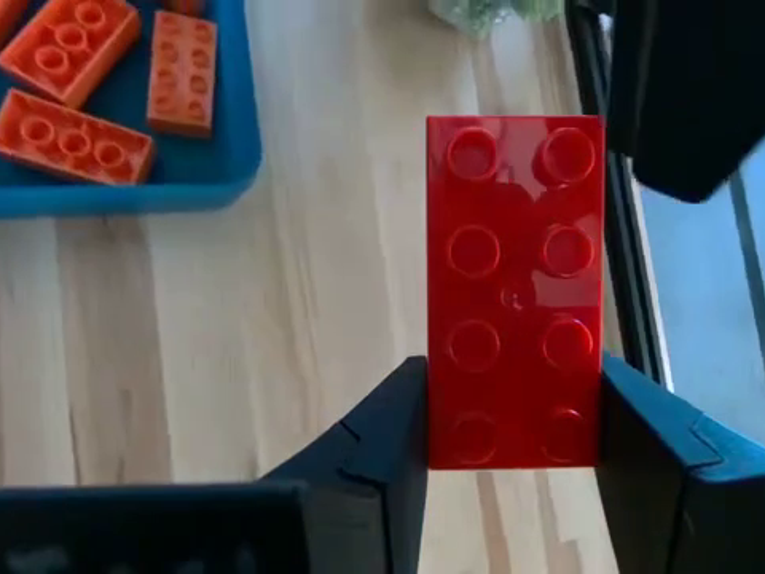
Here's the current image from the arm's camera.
**Question:** Does the red brick at pixel (512, 290) have a width larger than 2 cm?
A) No B) Yes
**Answer:** B

**Question:** What is the maximum extent of the red brick at pixel (512, 290)?
A) 3.2 cm B) 1.6 cm C) 6.4 cm D) 0.8 cm
**Answer:** C

**Question:** I want to know how far the red brick at pixel (512, 290) is from the camera.
A) 16.4 cm B) 5.2 cm C) 9.2 cm
**Answer:** C

